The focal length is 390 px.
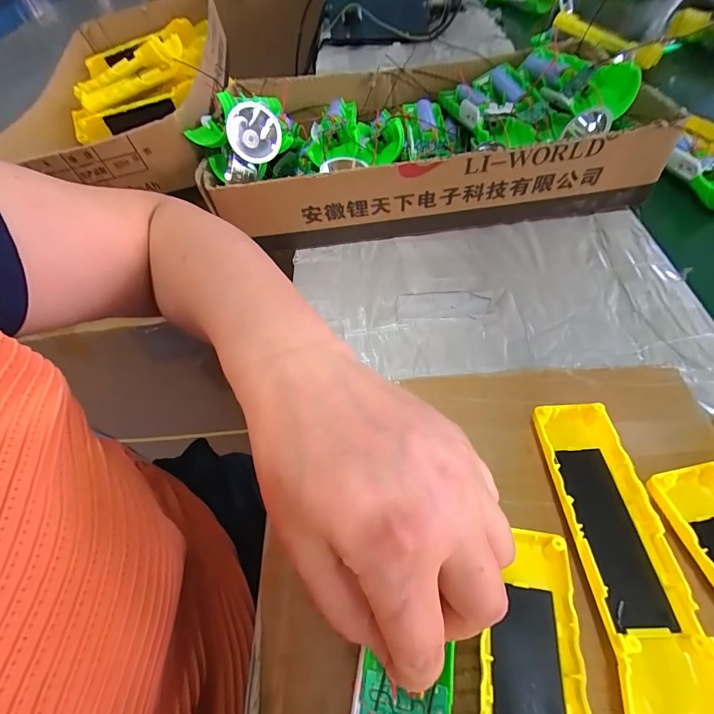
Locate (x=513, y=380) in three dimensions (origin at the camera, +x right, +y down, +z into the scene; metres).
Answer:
(0.112, 0.017, 0.280)

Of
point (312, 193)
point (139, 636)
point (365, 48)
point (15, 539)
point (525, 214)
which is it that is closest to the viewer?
point (15, 539)

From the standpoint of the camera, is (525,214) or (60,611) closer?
(60,611)

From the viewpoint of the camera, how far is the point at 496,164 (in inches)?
12.97

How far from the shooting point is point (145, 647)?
0.579ft

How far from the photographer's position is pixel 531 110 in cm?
39.6

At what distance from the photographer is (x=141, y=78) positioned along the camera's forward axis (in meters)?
0.496

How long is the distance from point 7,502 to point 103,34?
32.30 inches

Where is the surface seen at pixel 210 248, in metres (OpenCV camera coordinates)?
(-0.095, -0.070, 0.252)

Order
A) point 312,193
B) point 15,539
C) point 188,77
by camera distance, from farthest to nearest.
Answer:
point 188,77, point 312,193, point 15,539

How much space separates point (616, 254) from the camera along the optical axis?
0.355m

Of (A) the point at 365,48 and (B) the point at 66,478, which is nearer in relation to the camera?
(B) the point at 66,478

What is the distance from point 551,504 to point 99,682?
0.232 metres

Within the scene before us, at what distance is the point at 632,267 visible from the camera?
34.4 cm

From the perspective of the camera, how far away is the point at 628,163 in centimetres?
34.3

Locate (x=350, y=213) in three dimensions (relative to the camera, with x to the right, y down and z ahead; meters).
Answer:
(-0.006, -0.132, 0.360)

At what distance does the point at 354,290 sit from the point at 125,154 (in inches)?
9.66

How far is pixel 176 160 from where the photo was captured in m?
0.380

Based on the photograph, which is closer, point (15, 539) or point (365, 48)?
point (15, 539)

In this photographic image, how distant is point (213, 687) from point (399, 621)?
19.4 centimetres

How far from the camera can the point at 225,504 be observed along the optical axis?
0.388 metres

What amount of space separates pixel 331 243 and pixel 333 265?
0.096ft

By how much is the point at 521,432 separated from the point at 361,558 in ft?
0.555
